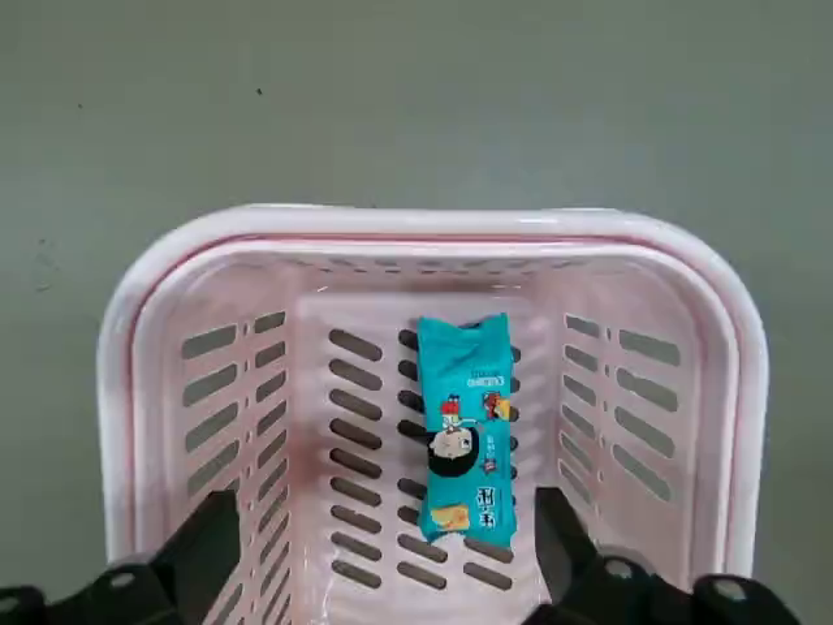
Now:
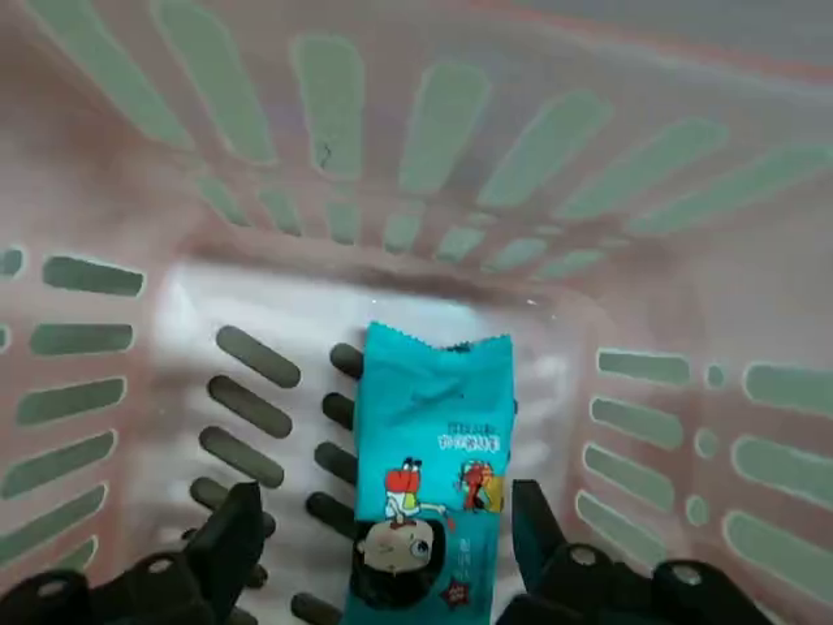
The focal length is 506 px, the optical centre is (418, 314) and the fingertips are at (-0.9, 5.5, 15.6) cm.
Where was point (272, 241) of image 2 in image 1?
[352, 276]
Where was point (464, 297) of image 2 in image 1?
[474, 290]
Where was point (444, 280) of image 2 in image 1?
[460, 282]
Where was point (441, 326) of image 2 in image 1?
[463, 309]
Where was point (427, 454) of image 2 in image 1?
[462, 391]
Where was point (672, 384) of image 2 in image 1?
[594, 338]
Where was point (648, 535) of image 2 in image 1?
[590, 423]
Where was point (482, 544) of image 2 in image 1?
[500, 438]
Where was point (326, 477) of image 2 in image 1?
[406, 410]
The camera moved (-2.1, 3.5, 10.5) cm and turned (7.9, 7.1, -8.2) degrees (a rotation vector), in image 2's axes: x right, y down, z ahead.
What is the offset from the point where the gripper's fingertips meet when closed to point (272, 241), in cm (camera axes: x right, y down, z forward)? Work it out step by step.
In image 1: (352, 276)
Lens distortion: small
Without the rotation = (352, 276) rotated by (-7.9, -7.1, 8.2) degrees = (288, 332)
Shift in y = 332 - 241 = 91 px
Pixels from centre = 332 - 314 = 18 px
Depth = (focal length * move down - pixels from centre * move ahead) / shift = (506 * 3.5 - 18 * 10.5) / 91 = (1771 - 189) / 91 = 1582 / 91 = 17.4 cm
Right of the camera = (x - centre x) * depth / focal length = (272 - 418) * 17.4 / 506 = -5.0 cm
Down from the camera = (y - centre y) * depth / focal length = (241 - 314) * 17.4 / 506 = -2.5 cm
Offset = (right, down, depth) - fingertips = (-5.0, -2.5, 17.4) - (-0.9, 5.5, 15.6) = (-4.1, -8.0, 1.8) cm
If I closed now, would that point be between the fingertips? no
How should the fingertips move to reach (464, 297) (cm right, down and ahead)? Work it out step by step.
In image 1: (474, 290)
Lens distortion: small
Without the rotation = (474, 290) rotated by (-7.9, -7.1, 8.2) degrees = (409, 363)
Shift in y = 363 - 297 = 66 px
Pixels from centre = 363 - 314 = 49 px
Depth = (focal length * move down - pixels from centre * move ahead) / shift = (506 * 3.5 - 49 * 10.5) / 66 = (1771 - 514.5) / 66 = 1256.5 / 66 = 19.0 cm
Right of the camera = (x - centre x) * depth / focal length = (464 - 418) * 19.0 / 506 = 1.7 cm
Down from the camera = (y - centre y) * depth / focal length = (297 - 314) * 19.0 / 506 = -0.6 cm
Offset = (right, down, depth) - fingertips = (1.7, -0.6, 19.0) - (-0.9, 5.5, 15.6) = (2.6, -6.1, 3.4) cm
If I closed now, would that point be between the fingertips? no
